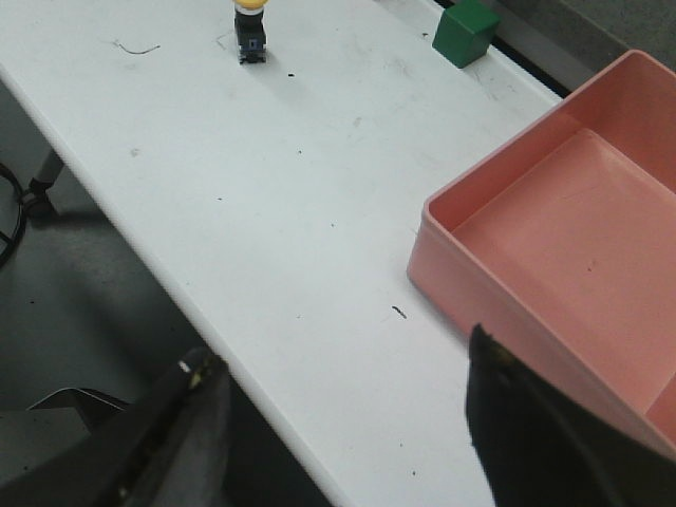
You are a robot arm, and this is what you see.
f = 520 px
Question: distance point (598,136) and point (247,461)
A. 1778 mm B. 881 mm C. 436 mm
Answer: B. 881 mm

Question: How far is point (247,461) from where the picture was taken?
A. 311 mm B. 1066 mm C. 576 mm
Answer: B. 1066 mm

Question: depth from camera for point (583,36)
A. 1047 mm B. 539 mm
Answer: B. 539 mm

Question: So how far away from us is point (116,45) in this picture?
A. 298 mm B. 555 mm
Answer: B. 555 mm

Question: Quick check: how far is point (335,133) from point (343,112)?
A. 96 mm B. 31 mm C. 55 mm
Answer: B. 31 mm

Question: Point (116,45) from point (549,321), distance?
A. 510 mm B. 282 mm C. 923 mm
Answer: A. 510 mm

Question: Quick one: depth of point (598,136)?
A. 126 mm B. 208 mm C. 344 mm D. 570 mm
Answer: D. 570 mm

